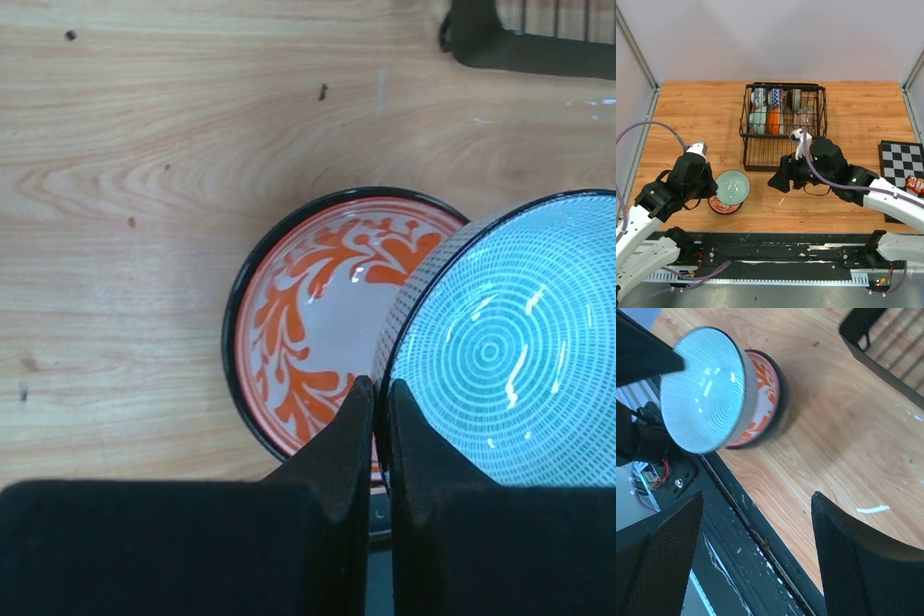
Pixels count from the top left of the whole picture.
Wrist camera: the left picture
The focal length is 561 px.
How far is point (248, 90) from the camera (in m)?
0.261
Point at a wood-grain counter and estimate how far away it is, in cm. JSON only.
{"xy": [20, 168], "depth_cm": 24.2}
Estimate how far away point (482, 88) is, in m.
0.290
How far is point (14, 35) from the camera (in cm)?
23.4
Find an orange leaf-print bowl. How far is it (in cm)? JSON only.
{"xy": [310, 310], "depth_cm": 25.6}
